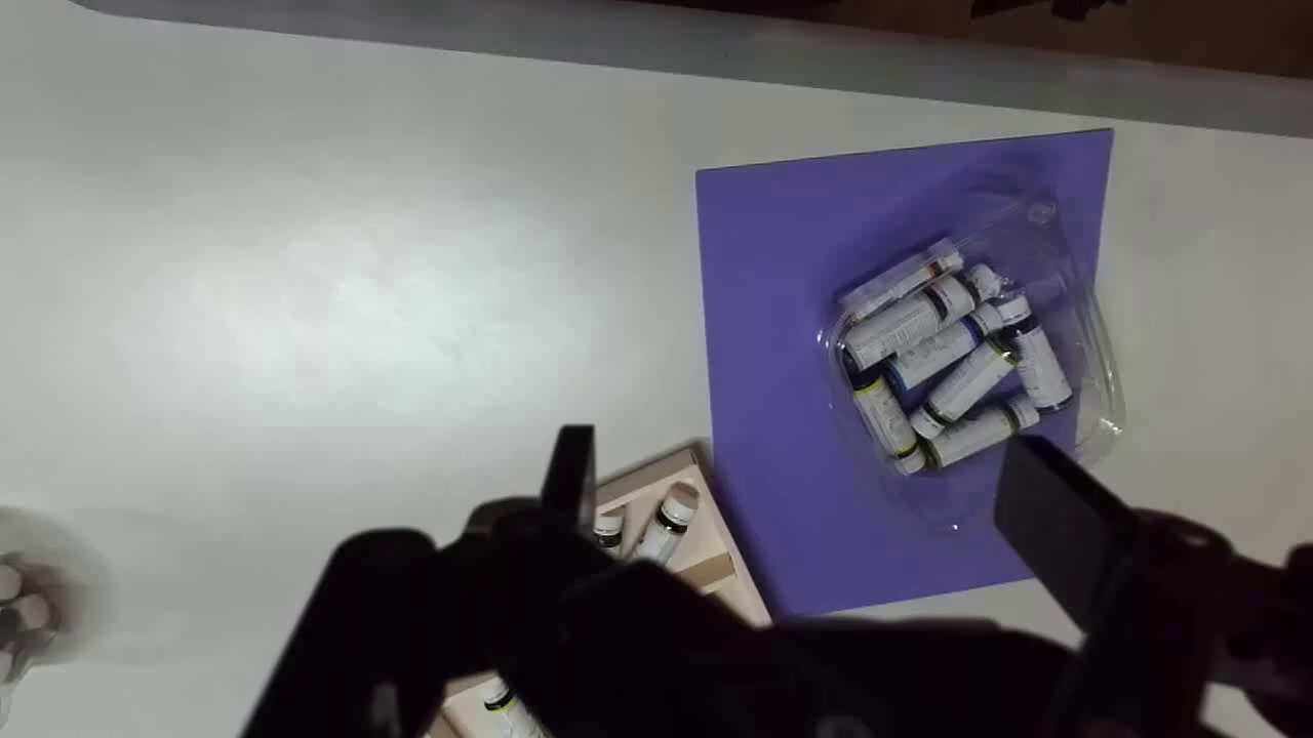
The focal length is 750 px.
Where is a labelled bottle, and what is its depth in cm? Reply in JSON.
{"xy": [909, 321], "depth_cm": 45.1}
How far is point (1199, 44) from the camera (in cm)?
131.6
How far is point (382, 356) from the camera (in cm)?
45.3
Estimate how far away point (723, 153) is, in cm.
43.7
